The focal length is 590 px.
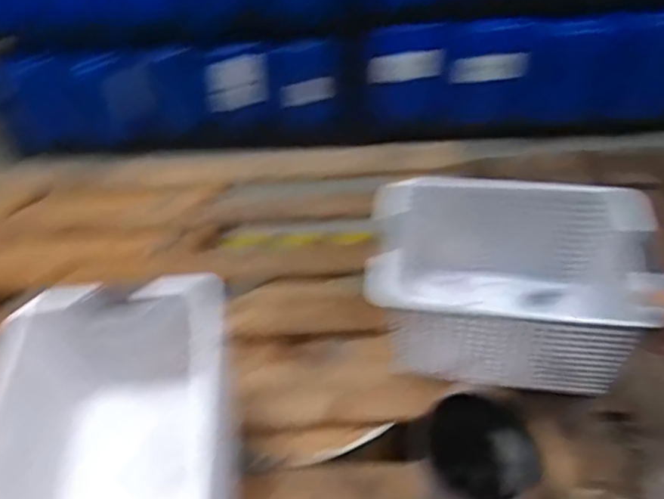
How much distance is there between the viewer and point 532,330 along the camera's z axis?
0.827 metres

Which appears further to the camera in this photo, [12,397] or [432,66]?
[432,66]

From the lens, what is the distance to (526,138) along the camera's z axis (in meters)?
2.611

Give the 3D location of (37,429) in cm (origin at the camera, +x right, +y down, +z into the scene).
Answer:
(-35.9, 21.9, 69.8)

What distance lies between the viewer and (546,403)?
920mm

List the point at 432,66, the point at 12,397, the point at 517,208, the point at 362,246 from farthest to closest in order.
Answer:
the point at 432,66 > the point at 362,246 > the point at 517,208 > the point at 12,397

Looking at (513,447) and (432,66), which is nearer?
(513,447)

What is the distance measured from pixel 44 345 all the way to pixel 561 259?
81.7 centimetres

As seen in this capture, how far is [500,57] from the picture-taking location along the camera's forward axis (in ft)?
6.812

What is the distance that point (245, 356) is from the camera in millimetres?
1042

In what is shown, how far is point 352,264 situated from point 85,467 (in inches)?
22.36

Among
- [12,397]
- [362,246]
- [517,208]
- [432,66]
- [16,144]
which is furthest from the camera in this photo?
[16,144]

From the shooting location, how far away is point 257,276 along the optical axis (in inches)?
45.27

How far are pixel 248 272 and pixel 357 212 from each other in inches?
10.21

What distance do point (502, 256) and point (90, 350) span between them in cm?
69.5

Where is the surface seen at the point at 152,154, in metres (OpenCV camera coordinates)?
(-0.795, -0.420, 2.560)

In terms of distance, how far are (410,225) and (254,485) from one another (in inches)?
19.51

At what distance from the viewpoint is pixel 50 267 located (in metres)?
1.192

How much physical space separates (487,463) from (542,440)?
0.584 feet

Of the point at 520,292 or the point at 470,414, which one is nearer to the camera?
the point at 470,414

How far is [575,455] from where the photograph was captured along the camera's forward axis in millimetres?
842

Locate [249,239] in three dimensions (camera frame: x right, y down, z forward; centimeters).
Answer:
(-16.5, -2.0, 116.6)

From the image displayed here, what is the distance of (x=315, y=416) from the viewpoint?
921 mm
